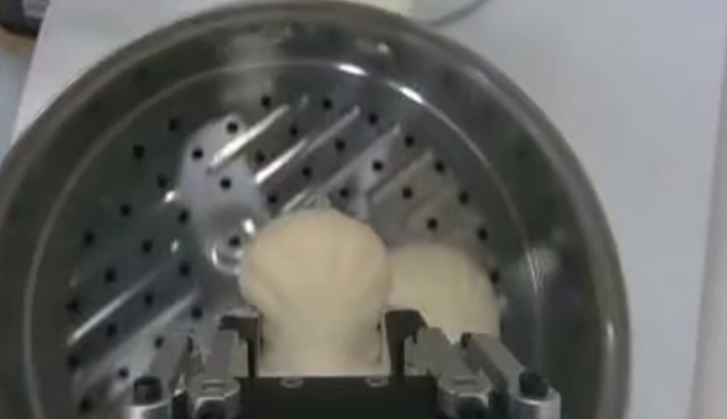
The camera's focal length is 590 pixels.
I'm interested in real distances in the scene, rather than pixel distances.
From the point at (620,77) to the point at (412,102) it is 30.1 centimeters.
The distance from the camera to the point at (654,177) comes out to 53.8 centimeters.
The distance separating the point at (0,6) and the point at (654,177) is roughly 122.5 centimeters.
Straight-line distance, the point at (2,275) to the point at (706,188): 55.0 centimeters.
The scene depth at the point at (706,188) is 54.6 centimeters.
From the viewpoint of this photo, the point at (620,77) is 54.1 centimeters away.
